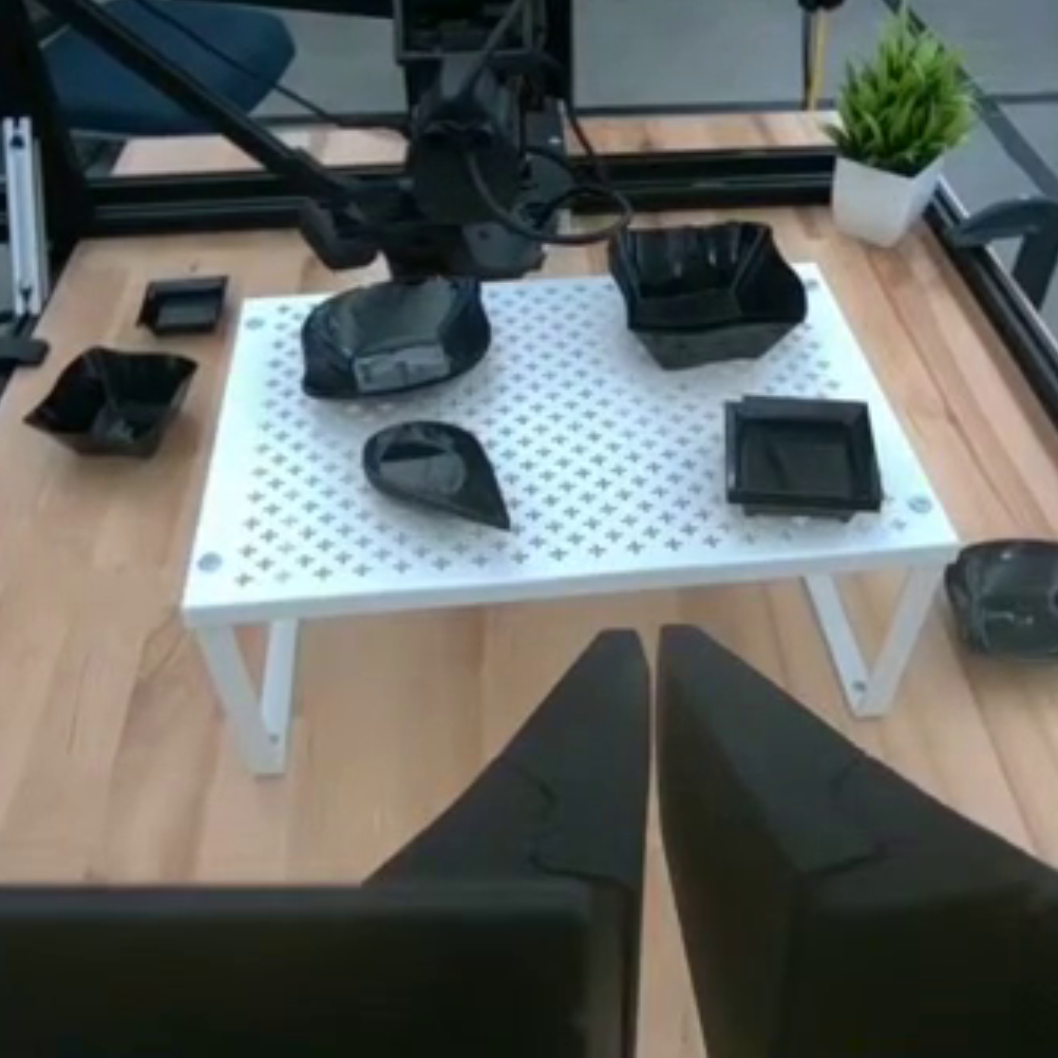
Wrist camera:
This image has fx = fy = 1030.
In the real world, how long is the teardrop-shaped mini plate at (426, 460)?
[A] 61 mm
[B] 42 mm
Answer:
A
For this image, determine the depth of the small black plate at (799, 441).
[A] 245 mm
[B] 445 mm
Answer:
B
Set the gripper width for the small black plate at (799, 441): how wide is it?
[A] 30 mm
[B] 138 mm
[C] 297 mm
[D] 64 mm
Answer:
D
